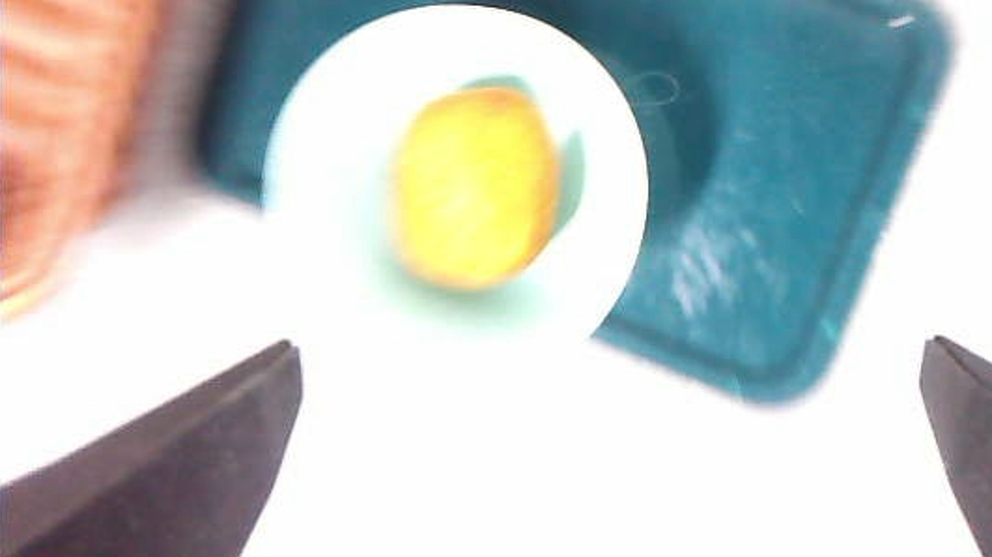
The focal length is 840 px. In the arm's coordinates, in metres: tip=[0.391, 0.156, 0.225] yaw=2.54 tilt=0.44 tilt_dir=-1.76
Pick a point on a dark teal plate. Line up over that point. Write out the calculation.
Dark teal plate: at (776, 70)
Going straight down, the gripper lands at: (705, 259)
Error right in the picture ~ 0.026 m
Error up in the picture ~ 0.070 m
Picture right, in the arm's axes = (cos(yaw), sin(yaw)) = (cos(2.54), sin(2.54)) = (-0.824, 0.566)
Picture up, in the arm's axes = (-sin(yaw), cos(yaw)) = (-0.566, -0.824)
Move = error right * picture right + error up * picture up = 0.026 * (-0.824, 0.566) + 0.070 * (-0.566, -0.824) = (-0.061, -0.043) m
Goal = tip + move = (0.391, 0.156) + (-0.061, -0.043) = (0.330, 0.113) m
Distance to move = sqrt((-0.061)**2 + (-0.043)**2) = 0.075 m
Lined up already (within 0.02 m)? 0.075 >= 0.02, so no
